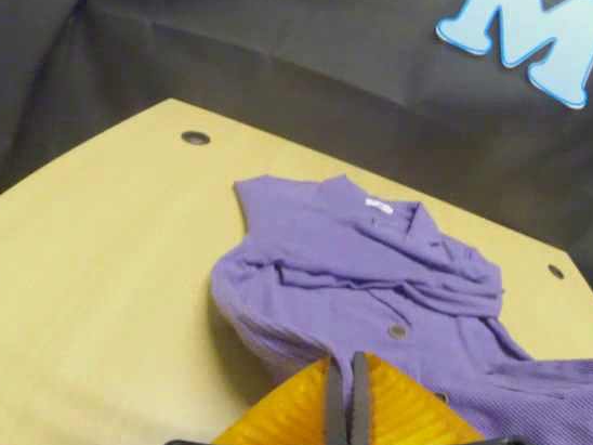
**Question:** Distance from the wooden table at (86, 279) to the purple buttoned garment at (357, 279)? Roughly is fine. Say it as you would aloud.
**Answer:** thirty-eight centimetres

**Question:** Could you check which is nearer to the camera, the wooden table at (86, 279) or the purple buttoned garment at (357, 279)?
**Answer:** the wooden table

**Question:** Which is at a greater distance from the camera, the point at (155, 279) or the point at (255, 214)?
**Answer:** the point at (255, 214)

**Question:** Give me the range from the camera to the point at (446, 25). Roughly is fine. Say it as you would aloud.
**Answer:** fifty-five centimetres

**Question:** How much farther than the point at (395, 323) is the point at (487, 50) from the camera? Roughly is fine. Say it as you would aloud.
**Answer:** eight centimetres

**Question:** What distance is the point at (220, 91) from the camera at? Roughly is fine. Say it as you would aloud.
**Answer:** seventy-nine centimetres

